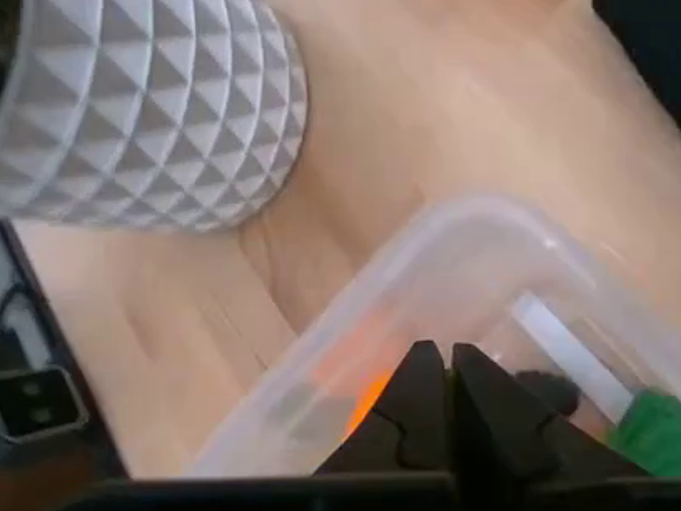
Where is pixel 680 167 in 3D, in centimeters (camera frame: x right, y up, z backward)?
(11.8, 3.1, -17.7)

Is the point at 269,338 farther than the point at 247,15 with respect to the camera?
Yes

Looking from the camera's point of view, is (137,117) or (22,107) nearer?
(22,107)

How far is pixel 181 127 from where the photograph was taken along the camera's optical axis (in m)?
0.21

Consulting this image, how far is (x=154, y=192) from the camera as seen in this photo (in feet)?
0.73

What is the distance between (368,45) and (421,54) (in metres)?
0.03

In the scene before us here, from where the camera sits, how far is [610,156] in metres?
0.19

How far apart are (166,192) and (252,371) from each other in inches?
3.99

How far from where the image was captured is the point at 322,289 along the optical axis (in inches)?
10.12

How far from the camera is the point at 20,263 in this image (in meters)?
0.39

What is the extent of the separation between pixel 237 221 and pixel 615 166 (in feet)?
0.56

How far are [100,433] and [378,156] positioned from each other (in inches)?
9.45

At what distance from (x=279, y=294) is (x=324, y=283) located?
27 mm

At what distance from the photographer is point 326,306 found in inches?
10.04

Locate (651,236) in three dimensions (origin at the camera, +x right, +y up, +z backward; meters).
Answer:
(0.110, 0.007, -0.180)

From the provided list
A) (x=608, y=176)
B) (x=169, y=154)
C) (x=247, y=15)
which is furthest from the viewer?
(x=247, y=15)

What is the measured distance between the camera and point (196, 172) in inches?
8.87

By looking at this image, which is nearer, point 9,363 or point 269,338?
point 269,338

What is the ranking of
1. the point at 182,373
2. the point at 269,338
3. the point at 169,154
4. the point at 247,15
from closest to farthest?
the point at 169,154 → the point at 247,15 → the point at 269,338 → the point at 182,373

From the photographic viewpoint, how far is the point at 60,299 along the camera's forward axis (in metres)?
0.37

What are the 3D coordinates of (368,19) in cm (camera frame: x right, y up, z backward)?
(1.3, 10.8, -25.1)

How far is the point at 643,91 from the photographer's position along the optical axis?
184 millimetres
